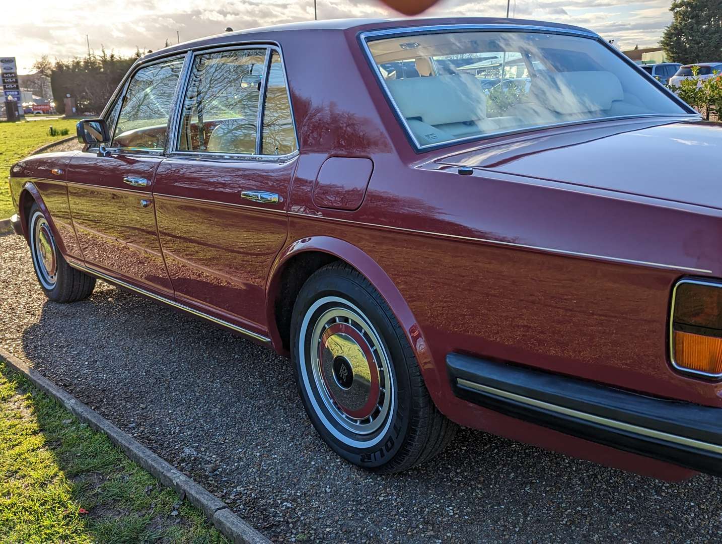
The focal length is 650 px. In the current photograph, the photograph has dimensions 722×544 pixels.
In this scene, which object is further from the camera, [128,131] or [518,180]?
[128,131]

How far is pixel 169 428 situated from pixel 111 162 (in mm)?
1772

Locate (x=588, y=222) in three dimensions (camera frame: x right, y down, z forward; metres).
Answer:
(0.63, -0.14, 1.81)

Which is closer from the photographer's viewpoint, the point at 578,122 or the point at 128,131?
the point at 578,122

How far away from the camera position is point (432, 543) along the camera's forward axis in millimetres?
2254

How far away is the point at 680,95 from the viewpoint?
28.3 feet

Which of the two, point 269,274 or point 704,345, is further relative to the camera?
point 269,274

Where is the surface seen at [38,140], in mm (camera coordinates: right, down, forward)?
(-12146, -4940, 24469)

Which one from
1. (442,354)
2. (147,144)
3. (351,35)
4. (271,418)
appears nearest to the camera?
(442,354)

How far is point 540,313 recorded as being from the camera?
1.94m

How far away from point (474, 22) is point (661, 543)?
7.39 feet

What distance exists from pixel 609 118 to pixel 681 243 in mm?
1342

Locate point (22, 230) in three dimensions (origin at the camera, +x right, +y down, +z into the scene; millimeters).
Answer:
(-2854, -346, 5477)

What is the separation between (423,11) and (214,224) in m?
1.82

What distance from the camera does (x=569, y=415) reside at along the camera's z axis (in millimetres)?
1938

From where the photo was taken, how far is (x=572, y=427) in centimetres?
196

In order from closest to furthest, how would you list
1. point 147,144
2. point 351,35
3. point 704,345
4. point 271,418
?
point 704,345 → point 351,35 → point 271,418 → point 147,144

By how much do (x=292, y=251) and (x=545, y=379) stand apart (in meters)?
1.20

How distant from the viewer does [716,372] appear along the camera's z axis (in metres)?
1.71

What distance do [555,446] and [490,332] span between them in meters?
0.42

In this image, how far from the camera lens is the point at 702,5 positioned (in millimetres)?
41344

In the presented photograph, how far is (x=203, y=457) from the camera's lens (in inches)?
114

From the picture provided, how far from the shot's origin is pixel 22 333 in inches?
183
